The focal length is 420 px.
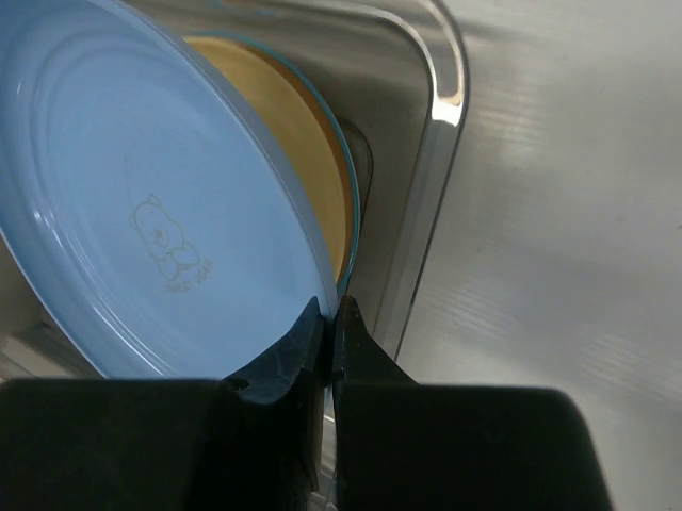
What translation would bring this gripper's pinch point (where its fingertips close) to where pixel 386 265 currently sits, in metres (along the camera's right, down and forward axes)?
(0.028, -0.011, 0.115)

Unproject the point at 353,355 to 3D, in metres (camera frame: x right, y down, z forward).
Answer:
(0.001, 0.022, 0.090)

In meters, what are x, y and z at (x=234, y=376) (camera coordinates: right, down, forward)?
(-0.022, 0.023, 0.079)

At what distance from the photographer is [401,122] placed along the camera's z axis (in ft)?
0.780

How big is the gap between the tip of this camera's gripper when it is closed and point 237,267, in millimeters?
44

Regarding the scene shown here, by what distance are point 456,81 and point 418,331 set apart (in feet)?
0.492

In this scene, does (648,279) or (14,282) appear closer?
(648,279)

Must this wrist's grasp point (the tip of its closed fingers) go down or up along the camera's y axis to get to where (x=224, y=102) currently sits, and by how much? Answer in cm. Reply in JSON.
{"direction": "up", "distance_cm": 6.5}

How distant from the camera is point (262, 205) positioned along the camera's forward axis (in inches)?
5.78

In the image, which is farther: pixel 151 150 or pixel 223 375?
pixel 223 375

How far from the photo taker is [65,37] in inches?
5.61

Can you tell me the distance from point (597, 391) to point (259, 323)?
192 millimetres

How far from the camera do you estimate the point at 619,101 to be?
19.3 centimetres

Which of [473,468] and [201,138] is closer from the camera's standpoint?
[473,468]

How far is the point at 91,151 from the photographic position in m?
0.169

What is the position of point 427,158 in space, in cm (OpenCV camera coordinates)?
(4.4, -5.3, 23.6)

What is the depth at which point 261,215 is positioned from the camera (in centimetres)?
14.9

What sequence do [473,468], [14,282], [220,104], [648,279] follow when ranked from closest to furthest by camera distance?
[473,468], [220,104], [648,279], [14,282]

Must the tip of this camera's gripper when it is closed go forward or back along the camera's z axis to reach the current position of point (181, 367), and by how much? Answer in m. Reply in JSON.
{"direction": "forward", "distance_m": 0.054}

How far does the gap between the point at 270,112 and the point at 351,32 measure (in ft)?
0.220

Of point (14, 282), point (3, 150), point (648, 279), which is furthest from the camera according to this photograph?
point (14, 282)

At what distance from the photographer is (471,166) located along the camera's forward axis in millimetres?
228

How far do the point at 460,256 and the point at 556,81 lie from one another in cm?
10.2

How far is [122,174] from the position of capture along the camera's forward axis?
0.168 metres

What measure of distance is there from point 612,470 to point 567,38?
23.7 cm

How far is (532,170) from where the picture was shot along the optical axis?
0.710 ft

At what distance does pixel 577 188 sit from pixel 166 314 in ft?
0.690
